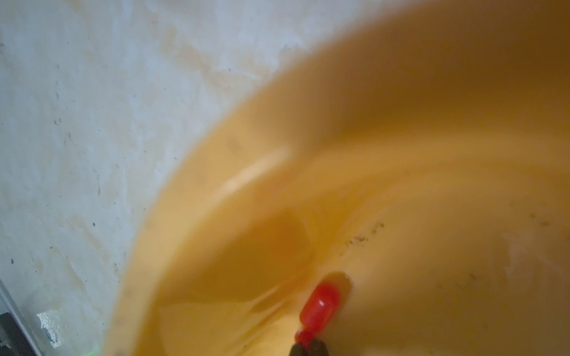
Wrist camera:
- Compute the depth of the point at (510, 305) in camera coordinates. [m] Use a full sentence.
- The range from the camera to the point at (510, 305) is 0.058 m.
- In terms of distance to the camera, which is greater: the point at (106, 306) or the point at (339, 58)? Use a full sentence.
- Between the point at (106, 306) and the point at (339, 58), the more distant from the lens is the point at (106, 306).
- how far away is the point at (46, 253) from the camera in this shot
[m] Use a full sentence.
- From where the picture was taken, the point at (46, 253) is about 0.235 m away.
